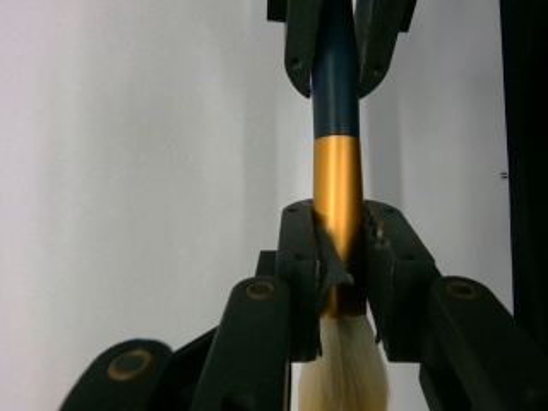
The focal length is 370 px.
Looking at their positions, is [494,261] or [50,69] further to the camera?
[50,69]

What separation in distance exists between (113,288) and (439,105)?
6.75 inches

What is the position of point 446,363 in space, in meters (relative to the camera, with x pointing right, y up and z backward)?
(0.029, -0.027, -0.061)

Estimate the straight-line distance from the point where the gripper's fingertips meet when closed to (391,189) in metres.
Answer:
0.059

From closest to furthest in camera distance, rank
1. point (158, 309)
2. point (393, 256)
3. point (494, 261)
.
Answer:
1. point (393, 256)
2. point (494, 261)
3. point (158, 309)

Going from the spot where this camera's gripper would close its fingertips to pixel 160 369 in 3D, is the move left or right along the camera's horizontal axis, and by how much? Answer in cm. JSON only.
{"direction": "left", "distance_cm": 3.6}

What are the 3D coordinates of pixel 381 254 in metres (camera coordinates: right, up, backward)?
(0.022, -0.010, -0.075)

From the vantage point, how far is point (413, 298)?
0.067 metres

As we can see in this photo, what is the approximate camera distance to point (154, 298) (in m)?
0.178

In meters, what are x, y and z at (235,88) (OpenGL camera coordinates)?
(-0.017, 0.054, -0.174)

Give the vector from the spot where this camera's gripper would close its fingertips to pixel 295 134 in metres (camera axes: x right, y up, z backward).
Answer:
(-0.010, 0.040, -0.056)

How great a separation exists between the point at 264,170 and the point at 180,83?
0.191ft

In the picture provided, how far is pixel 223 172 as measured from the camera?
17.4 cm

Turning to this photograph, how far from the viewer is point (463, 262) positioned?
0.503 feet

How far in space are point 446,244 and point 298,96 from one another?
9.3 cm

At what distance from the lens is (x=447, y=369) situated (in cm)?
6.0

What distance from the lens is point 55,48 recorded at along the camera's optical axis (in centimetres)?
19.2

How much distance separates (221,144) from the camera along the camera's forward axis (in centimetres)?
17.5

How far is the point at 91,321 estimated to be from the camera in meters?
0.183

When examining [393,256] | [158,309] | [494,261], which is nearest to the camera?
[393,256]

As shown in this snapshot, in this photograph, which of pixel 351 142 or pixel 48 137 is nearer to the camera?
pixel 351 142

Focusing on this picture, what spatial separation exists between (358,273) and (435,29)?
0.130 m

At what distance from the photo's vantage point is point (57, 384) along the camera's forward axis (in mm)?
186

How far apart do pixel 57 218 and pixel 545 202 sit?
0.813 ft

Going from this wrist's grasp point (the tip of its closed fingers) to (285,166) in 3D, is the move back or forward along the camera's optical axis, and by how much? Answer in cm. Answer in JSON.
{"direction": "forward", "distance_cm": 5.7}

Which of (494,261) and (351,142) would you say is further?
(494,261)

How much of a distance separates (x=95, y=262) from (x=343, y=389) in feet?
0.489
